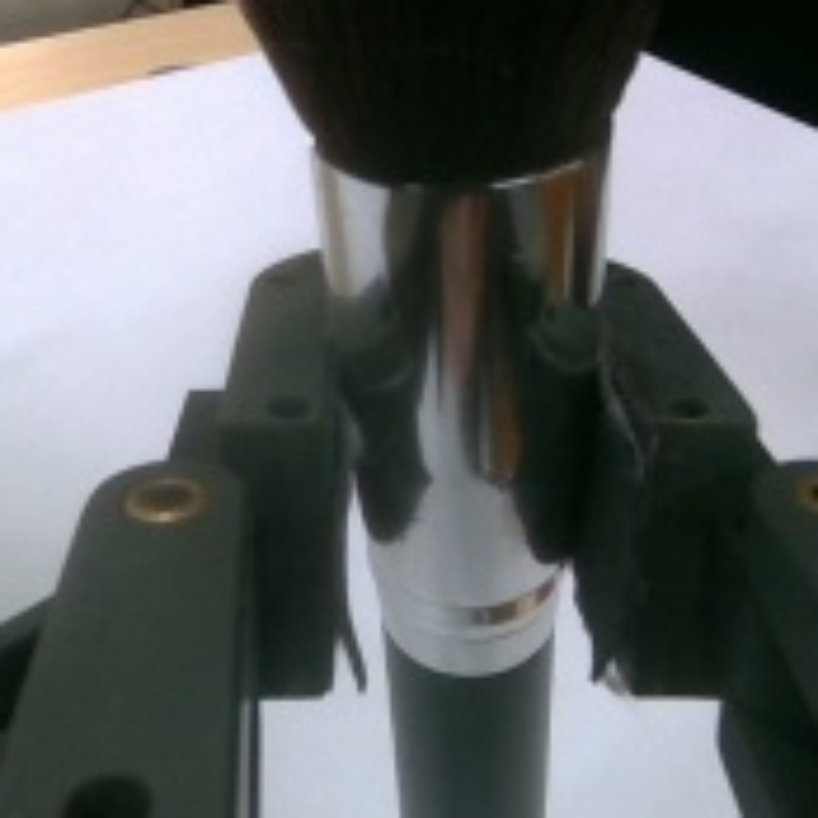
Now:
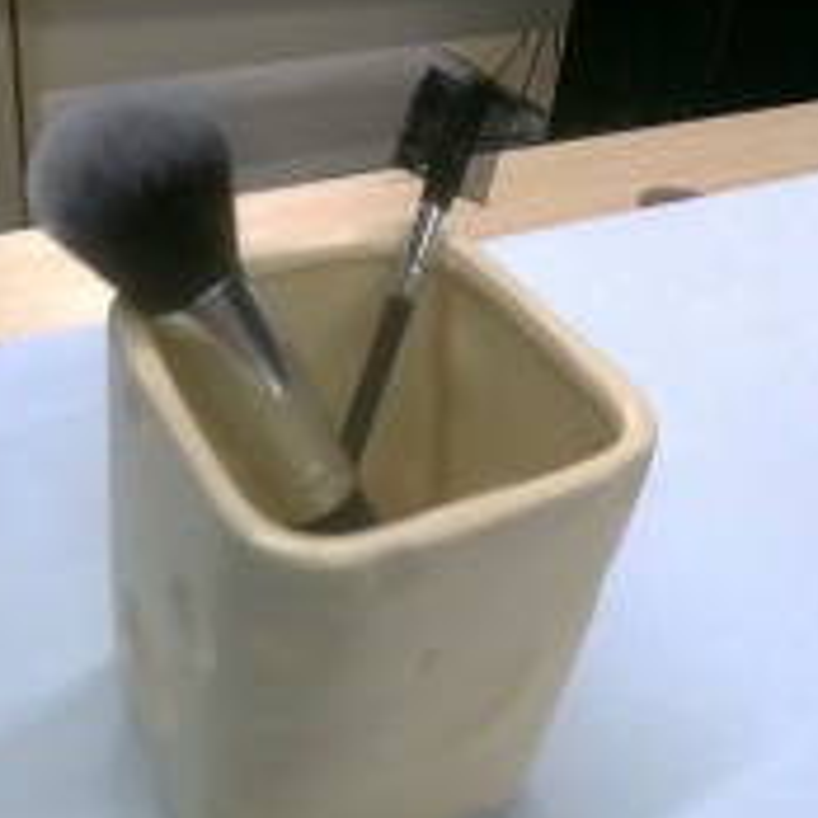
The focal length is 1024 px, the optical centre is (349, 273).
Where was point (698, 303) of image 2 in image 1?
[161, 165]
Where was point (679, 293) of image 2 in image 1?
[144, 158]
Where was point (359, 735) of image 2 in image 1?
out of view
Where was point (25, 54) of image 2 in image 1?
out of view
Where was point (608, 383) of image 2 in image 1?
out of view
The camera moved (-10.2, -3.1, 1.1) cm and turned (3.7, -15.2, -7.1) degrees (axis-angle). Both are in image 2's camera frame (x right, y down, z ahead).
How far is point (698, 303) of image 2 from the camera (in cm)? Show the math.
Same point in image 1: (161, 165)
Lens distortion: small
With the camera's turn undone = (161, 165) rotated by (-3.7, 15.2, 7.1) degrees = (445, 227)
Disparity in x = 445 - 698 = -253 px
Pixels from centre = 445 - 349 = 96 px
Depth = (focal length * move right - pixels from centre * move ahead) / disparity = (1024 * (-10.2) - 96 * 1.1) / (-253) = (-10444.8 - 105.6) / (-253) = -10550.4 / (-253) = 41.7 cm
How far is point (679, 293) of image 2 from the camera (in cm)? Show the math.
Same point in image 1: (144, 158)
Lens distortion: small
With the camera's turn undone = (144, 158) rotated by (-3.7, 15.2, 7.1) degrees = (430, 219)
Disparity in x = 430 - 679 = -249 px
Pixels from centre = 430 - 349 = 81 px
Depth = (focal length * move right - pixels from centre * move ahead) / disparity = (1024 * (-10.2) - 81 * 1.1) / (-249) = (-10444.8 - 89.1) / (-249) = -10533.9 / (-249) = 42.3 cm
